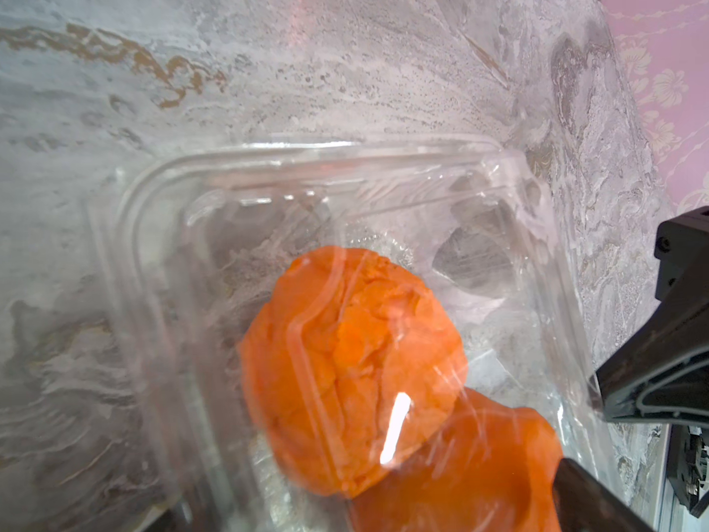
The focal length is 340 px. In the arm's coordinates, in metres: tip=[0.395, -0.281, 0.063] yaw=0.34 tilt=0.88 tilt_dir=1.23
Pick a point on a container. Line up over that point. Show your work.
Container: at (202, 230)
Where the gripper would land: (396, 476)
Offset right in the image: about -0.048 m
Offset up in the image: about 0.072 m
Image right, in the arm's axes = (cos(yaw), sin(yaw)) = (cos(0.34), sin(0.34)) = (0.943, 0.333)
Image up, in the arm's axes = (-sin(yaw), cos(yaw)) = (-0.333, 0.943)
Move = offset right * image right + offset up * image up = -0.048 * (0.943, 0.333) + 0.072 * (-0.333, 0.943) = (-0.069, 0.052) m
Target = tip + move = (0.395, -0.281) + (-0.069, 0.052) = (0.326, -0.229) m
Distance to move = sqrt((-0.069)^2 + 0.052^2) = 0.086 m
Lined up already (within 0.02 m)? 0.086 >= 0.02, so no
